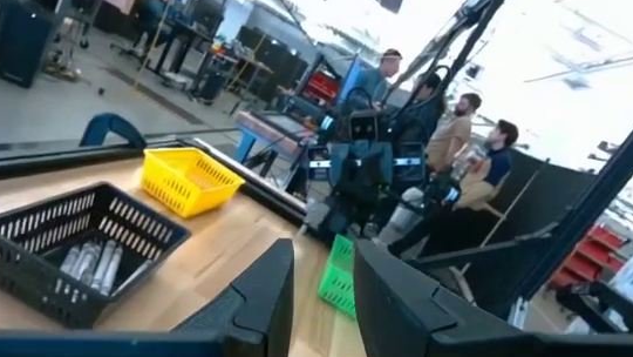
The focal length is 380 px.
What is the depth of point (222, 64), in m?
4.98
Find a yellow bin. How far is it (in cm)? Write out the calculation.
Position in the image: (178, 182)
Endpoints: (147, 150), (220, 204)
Span in the image = √((220 - 147)² + (204 - 150)²) = 91 px
True span ≈ 13.8 cm
Depth = focal length · true span / span in the image = 380 · 13.8 / 91 = 57.6 cm
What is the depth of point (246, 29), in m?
4.82
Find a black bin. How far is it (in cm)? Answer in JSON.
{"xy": [95, 213], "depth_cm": 40.1}
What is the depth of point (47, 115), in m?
2.76
